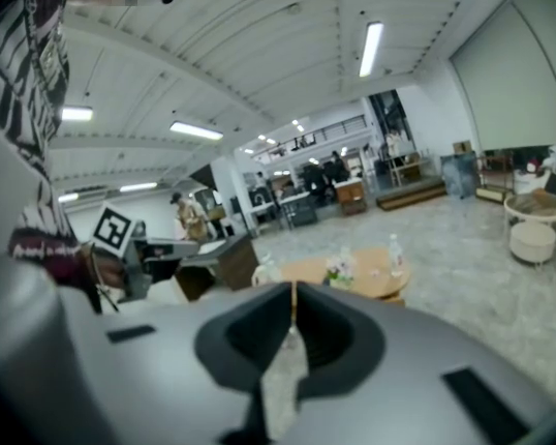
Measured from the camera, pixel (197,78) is 1.33m away.
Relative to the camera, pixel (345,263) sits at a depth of 0.69m.
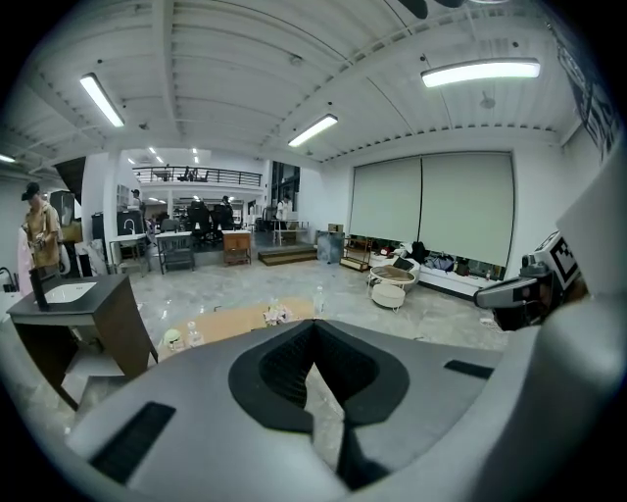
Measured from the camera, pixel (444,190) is 2.14m away.
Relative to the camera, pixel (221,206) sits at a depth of 3.52m.
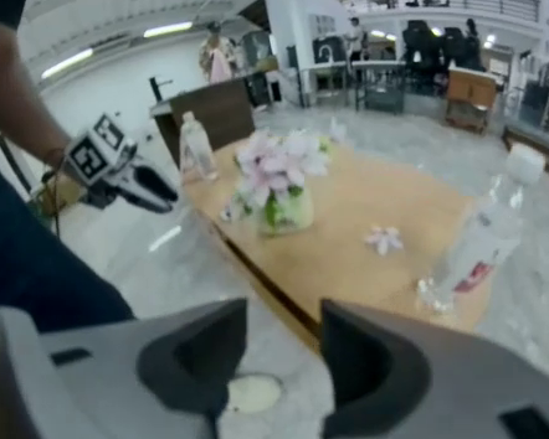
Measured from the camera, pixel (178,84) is 4.42m away.
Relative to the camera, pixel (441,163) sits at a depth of 1.17m.
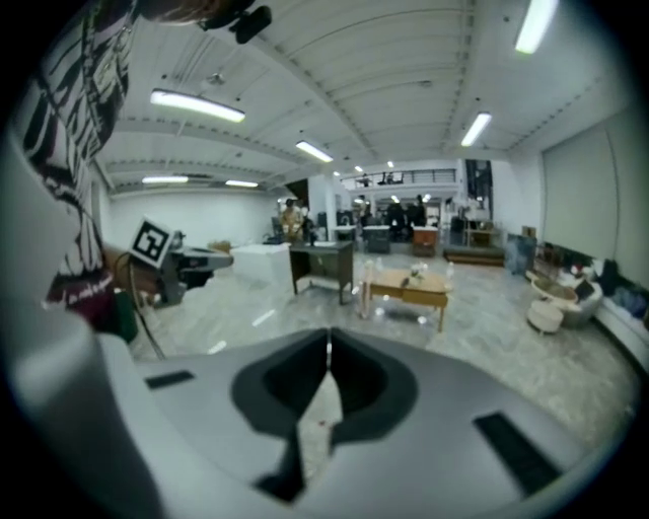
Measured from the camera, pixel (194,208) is 4.10m away.
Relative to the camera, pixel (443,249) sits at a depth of 3.52m.
